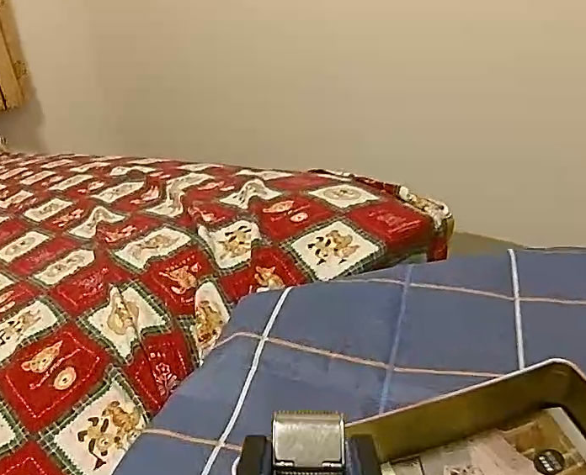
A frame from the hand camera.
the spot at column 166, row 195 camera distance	0.733 m
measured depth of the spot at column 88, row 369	0.382 m
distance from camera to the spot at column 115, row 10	2.061 m
